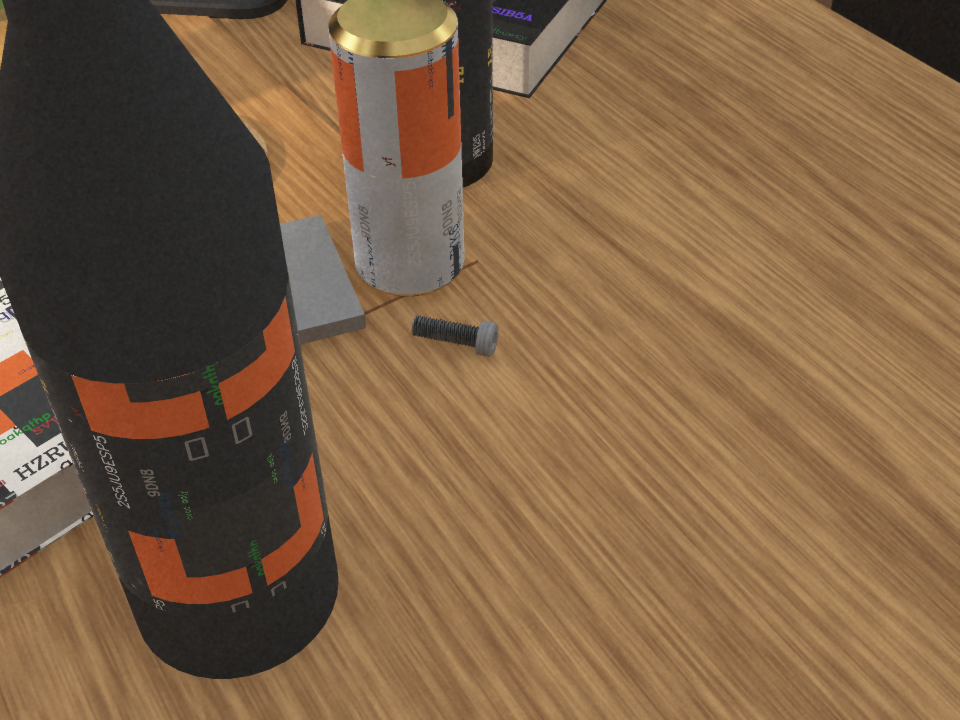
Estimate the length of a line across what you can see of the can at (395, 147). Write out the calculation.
Physical size ≈ 5.1 cm
Edges: (342, 149), (460, 146)
Apparent size = √((460 - 342)² + (149 - 146)²) = 118 px
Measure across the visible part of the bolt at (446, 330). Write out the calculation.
Physical size ≈ 4.0 cm
Edges: (412, 324), (496, 340)
Apparent size = √((496 - 412)² + (340 - 324)²) = 86 px
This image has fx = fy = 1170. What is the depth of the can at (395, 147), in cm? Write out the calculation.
Distance from the camera = focal length · physical size / apparent size = 1170 · 5.1 / 118 = 50.6 cm
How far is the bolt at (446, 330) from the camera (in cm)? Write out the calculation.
Distance from the camera = focal length · physical size / apparent size = 1170 · 4.0 / 86 = 54.4 cm
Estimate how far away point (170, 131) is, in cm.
28.1
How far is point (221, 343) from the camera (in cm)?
31.3
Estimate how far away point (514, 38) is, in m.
0.66
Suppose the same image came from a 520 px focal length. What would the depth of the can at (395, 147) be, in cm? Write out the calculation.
Distance from the camera = focal length · physical size / apparent size = 520 · 5.1 / 118 = 22.5 cm
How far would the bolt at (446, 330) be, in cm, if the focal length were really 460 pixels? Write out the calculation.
Distance from the camera = focal length · physical size / apparent size = 460 · 4.0 / 86 = 21.4 cm
